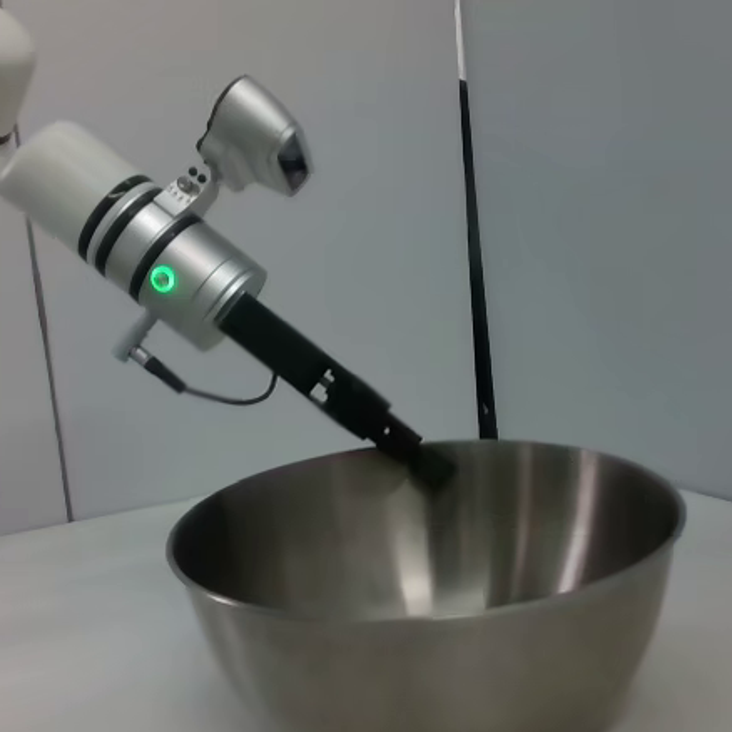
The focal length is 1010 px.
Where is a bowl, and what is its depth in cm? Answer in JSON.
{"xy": [406, 630], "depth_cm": 35.4}
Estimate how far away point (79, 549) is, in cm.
78.2
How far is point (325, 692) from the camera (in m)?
0.376
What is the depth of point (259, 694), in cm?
39.9
